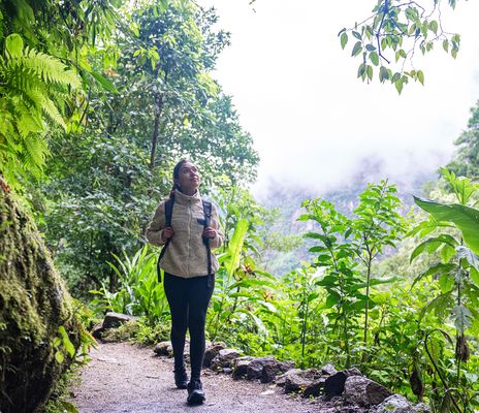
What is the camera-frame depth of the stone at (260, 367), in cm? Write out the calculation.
Edge pixels: (247, 369), (276, 369)
True size parallel to the image plane ≈ 26.1 cm
Apparent size = 276 - 247 = 29 px
Focal length ≈ 490 px
Depth = focal length · true size / apparent size = 490 · 26.1 / 29 = 441.0 cm
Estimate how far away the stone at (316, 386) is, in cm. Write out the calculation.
Edge pixels: (302, 395), (326, 378)
True size parallel to the image plane ≈ 22.3 cm
Apparent size = √((326 - 302)² + (395 - 378)²) = 29 px
Depth = focal length · true size / apparent size = 490 · 22.3 / 29 = 376.8 cm
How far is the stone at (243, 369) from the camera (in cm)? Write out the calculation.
Edge pixels: (246, 356), (236, 379)
True size parallel to the image plane ≈ 22.9 cm
Apparent size = √((246 - 236)² + (379 - 356)²) = 25 px
Depth = focal length · true size / apparent size = 490 · 22.9 / 25 = 448.8 cm
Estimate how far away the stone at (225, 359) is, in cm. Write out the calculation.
Edge pixels: (233, 348), (215, 371)
True size parallel to the image plane ≈ 28.1 cm
Apparent size = √((233 - 215)² + (371 - 348)²) = 29 px
Depth = focal length · true size / apparent size = 490 · 28.1 / 29 = 474.8 cm
